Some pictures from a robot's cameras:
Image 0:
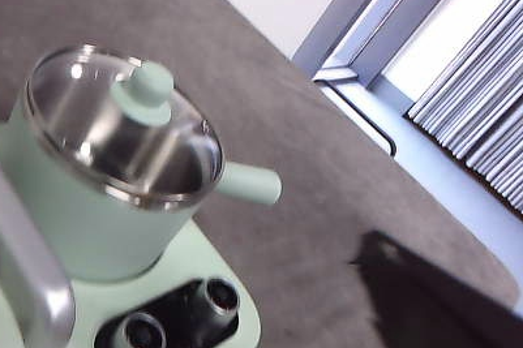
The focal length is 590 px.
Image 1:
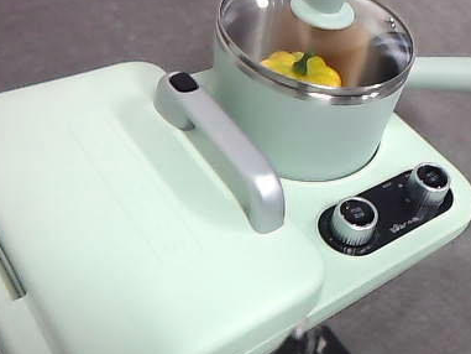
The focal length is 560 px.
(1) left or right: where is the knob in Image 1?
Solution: Right.
